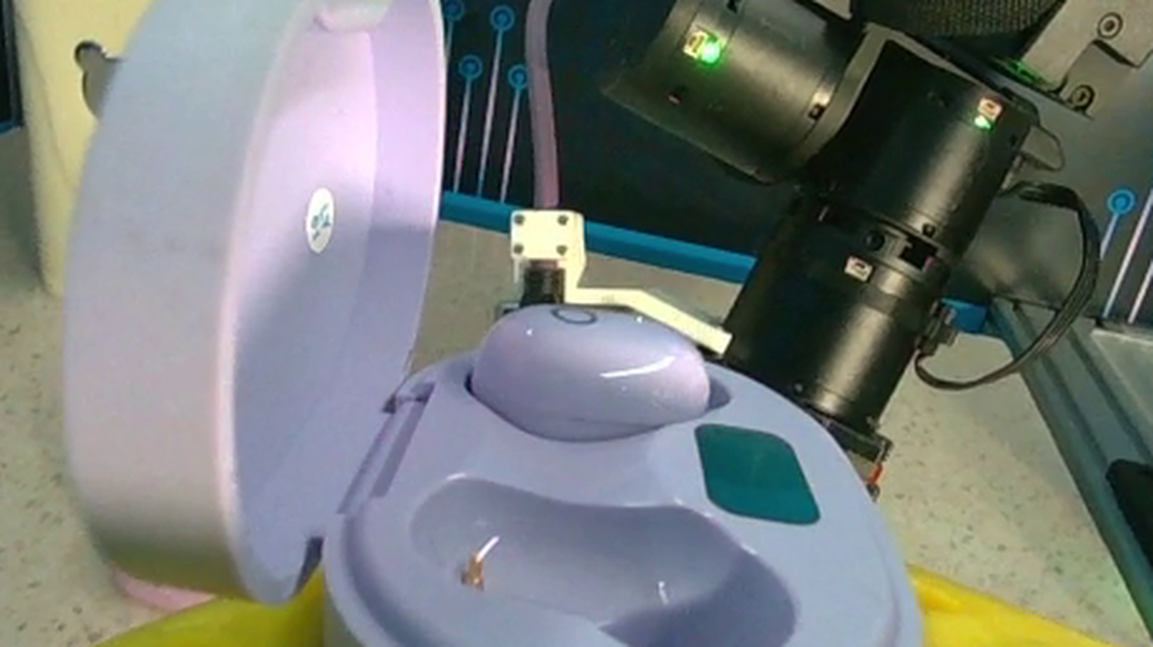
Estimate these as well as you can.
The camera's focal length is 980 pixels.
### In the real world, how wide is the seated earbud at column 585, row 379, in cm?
1.1cm.

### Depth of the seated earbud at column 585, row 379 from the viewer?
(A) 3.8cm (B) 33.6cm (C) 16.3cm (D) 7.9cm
(D) 7.9cm

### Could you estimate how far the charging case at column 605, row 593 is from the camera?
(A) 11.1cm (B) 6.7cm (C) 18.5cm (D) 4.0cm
(B) 6.7cm

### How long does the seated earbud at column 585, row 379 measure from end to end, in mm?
20mm.

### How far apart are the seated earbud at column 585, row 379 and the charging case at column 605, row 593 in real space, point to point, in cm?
1.8cm.

